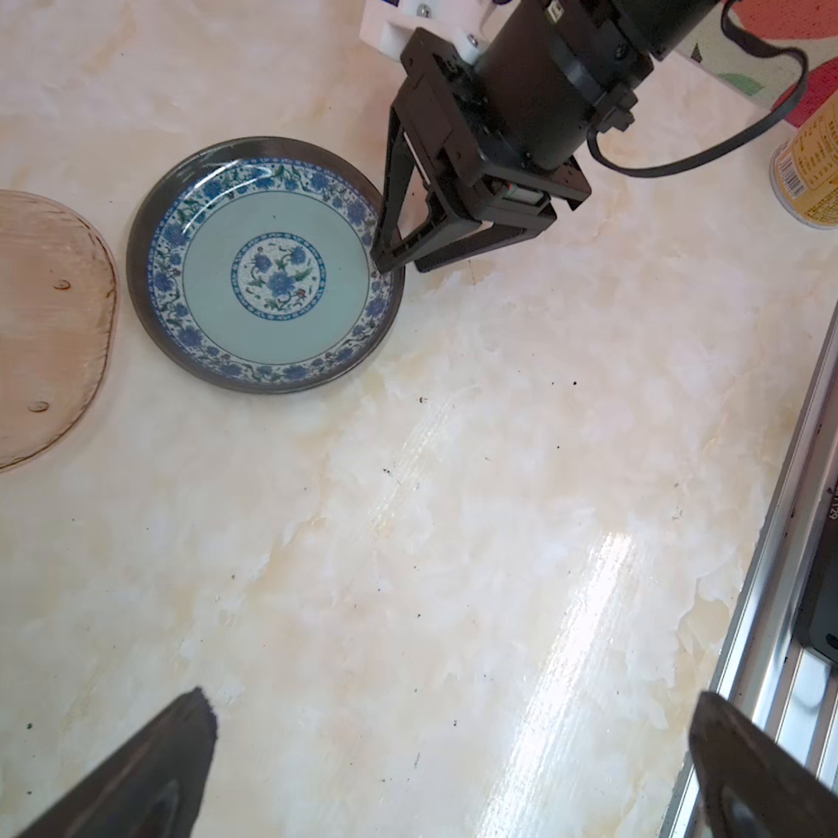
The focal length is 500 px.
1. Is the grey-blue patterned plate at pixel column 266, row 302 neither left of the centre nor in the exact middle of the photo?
No
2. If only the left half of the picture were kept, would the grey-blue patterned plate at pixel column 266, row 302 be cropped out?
No
